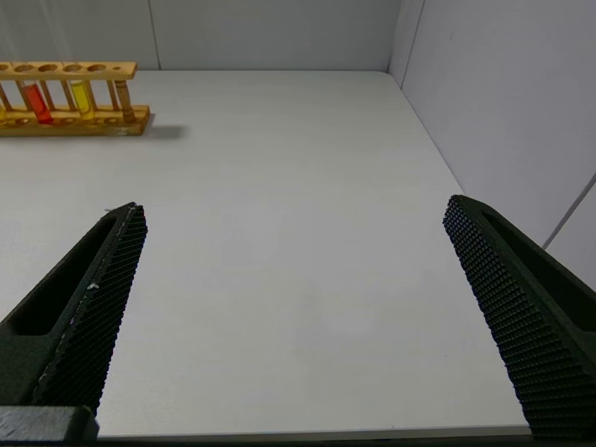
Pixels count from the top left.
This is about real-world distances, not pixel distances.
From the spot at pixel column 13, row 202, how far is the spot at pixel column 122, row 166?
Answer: 13.0 centimetres
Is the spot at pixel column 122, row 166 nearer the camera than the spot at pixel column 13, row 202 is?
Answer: nope
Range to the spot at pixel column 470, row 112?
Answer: 52.3 centimetres
